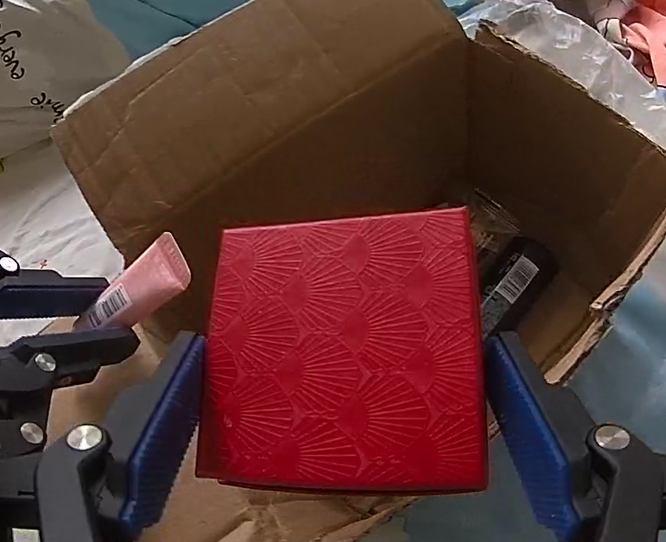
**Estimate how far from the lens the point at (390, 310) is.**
About 11.2 cm

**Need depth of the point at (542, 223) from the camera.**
About 33.2 cm

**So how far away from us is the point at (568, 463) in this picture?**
About 7.3 cm

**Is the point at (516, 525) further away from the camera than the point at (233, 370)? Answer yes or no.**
Yes

